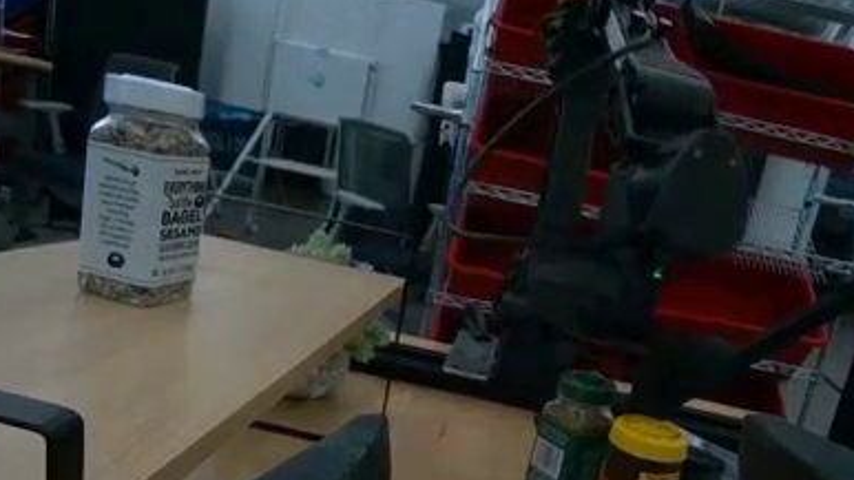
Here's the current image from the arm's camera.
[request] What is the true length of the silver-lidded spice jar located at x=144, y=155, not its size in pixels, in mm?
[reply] 103 mm
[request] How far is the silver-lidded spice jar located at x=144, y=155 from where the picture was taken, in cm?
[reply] 32.1 cm
